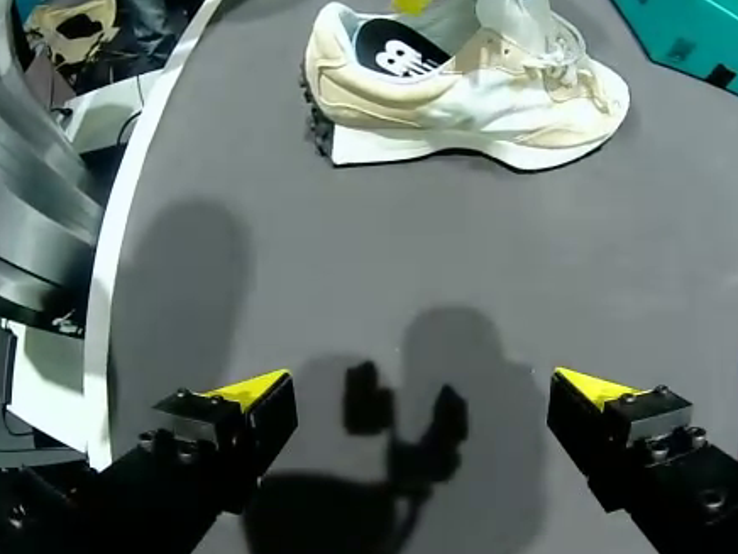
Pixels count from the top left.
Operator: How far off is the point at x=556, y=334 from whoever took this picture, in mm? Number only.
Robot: 239
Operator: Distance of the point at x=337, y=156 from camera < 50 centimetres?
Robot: Yes
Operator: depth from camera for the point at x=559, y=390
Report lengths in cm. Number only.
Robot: 9.4
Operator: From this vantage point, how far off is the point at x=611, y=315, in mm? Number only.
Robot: 239
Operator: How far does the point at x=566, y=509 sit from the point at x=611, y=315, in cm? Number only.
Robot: 16.1
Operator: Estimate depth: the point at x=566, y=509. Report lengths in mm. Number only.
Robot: 202
